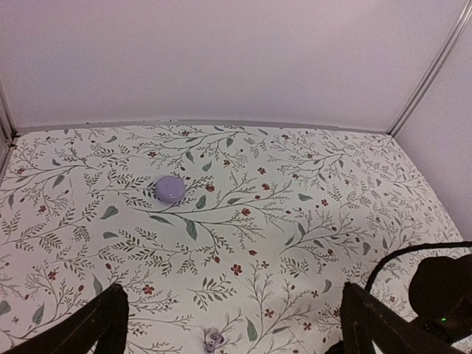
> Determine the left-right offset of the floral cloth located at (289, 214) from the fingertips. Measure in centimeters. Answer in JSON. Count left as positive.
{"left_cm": -9.8}
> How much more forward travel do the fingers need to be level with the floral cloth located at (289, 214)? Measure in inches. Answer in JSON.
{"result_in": 11.9}
